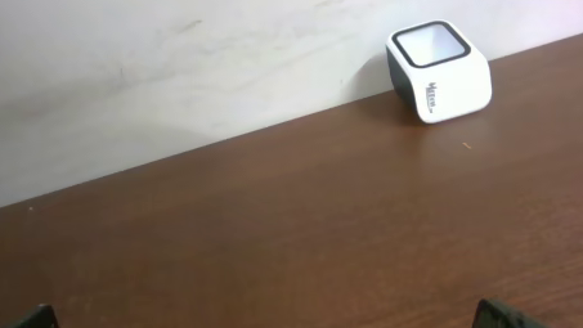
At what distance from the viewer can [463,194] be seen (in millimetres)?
384

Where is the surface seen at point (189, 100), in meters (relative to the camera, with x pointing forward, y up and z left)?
(0.598, 0.090, 0.147)

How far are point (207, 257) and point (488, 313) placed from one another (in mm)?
332

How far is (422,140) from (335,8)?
0.720 ft

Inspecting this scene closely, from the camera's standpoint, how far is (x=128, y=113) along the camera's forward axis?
0.592 m

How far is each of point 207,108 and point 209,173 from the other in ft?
0.365

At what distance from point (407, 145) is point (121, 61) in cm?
38.8

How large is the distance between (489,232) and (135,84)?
1.552 feet

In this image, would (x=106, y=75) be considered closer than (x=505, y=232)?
No

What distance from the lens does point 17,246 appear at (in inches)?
19.92

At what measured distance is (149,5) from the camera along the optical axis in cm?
53.2

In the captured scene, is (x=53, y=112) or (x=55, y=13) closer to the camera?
(x=55, y=13)

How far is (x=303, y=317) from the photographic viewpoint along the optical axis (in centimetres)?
30.7

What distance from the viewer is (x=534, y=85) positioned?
531 mm

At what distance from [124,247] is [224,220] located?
0.116m

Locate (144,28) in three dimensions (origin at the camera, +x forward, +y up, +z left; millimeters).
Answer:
(544, 178, 193)

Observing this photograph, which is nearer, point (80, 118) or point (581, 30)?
point (80, 118)

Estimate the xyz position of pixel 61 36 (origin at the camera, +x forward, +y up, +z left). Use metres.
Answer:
(0.533, 0.167, 0.302)

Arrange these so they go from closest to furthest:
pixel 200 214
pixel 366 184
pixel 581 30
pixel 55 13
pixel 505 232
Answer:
pixel 505 232 < pixel 366 184 < pixel 200 214 < pixel 55 13 < pixel 581 30

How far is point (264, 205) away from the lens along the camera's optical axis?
45.0cm

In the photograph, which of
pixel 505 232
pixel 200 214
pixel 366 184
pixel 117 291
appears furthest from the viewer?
pixel 200 214

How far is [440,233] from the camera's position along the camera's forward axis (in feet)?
1.145

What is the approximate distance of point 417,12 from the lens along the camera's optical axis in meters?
0.586
